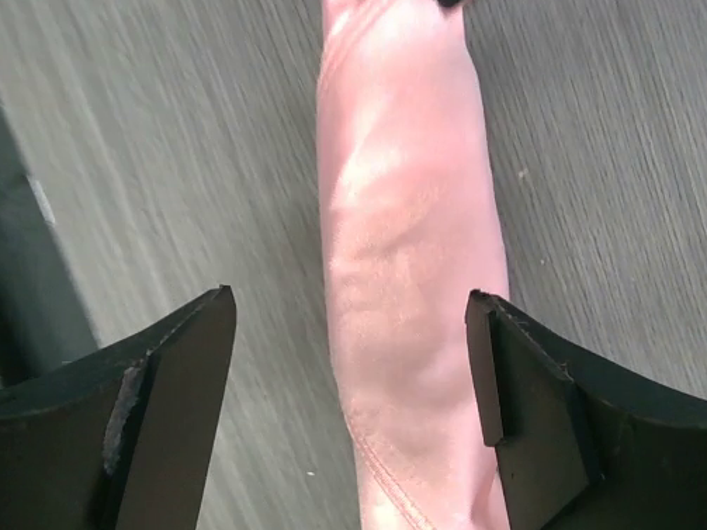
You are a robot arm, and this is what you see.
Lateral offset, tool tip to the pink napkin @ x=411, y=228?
right 0.7 inches
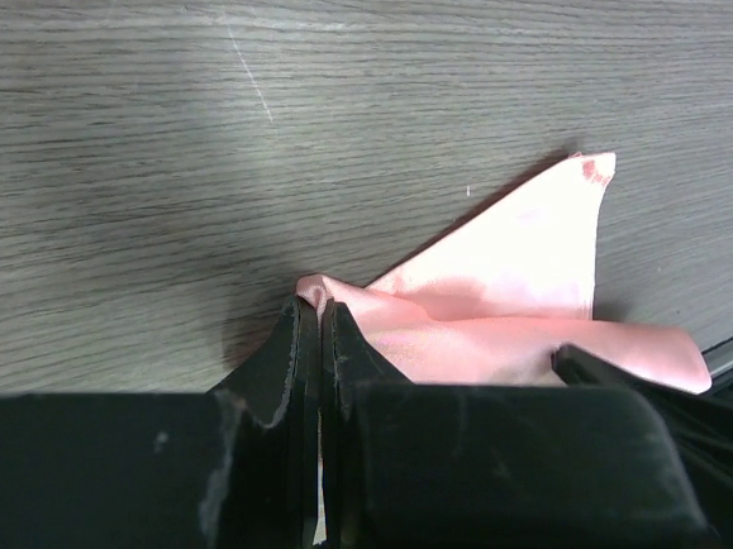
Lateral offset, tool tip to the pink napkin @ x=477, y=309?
right 2.4 inches
